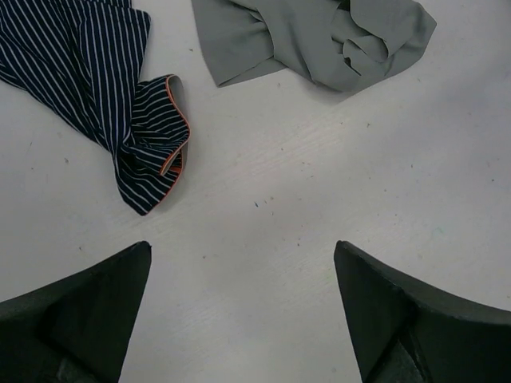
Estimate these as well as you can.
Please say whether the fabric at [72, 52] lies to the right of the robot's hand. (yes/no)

No

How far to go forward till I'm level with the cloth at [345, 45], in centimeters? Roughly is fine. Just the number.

28

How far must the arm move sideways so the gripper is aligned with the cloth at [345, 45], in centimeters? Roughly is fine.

11 right

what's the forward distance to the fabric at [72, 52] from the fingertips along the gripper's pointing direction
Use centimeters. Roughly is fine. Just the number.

23

